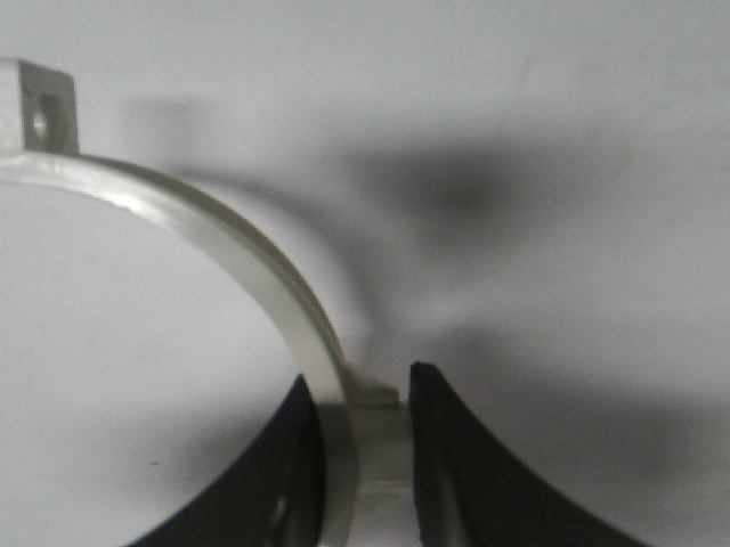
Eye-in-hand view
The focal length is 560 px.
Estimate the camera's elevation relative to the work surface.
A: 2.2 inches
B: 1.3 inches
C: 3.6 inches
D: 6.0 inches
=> D
